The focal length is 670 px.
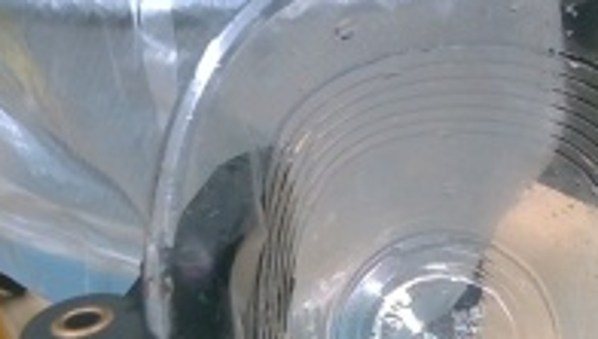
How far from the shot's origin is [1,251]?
29.7 cm

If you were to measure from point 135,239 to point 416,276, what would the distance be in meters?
0.13

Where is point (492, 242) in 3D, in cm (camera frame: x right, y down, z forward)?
(4.7, 1.8, 15.7)

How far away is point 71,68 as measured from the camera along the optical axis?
21.9 centimetres

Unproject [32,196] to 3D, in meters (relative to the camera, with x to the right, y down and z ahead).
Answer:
(-0.100, 0.010, 0.271)

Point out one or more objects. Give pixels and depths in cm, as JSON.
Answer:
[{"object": "cup", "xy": [507, 255], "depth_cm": 15.5}, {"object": "bin", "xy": [65, 90], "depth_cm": 22.5}]

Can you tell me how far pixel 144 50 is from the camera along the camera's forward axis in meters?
0.20

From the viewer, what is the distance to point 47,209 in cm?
27.0

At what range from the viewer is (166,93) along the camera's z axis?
20.6 centimetres

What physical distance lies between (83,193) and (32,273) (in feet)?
0.18

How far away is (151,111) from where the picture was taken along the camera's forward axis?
212 millimetres

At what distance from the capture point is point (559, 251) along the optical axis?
14.6 cm

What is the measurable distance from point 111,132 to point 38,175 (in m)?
0.06

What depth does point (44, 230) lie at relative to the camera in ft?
0.91
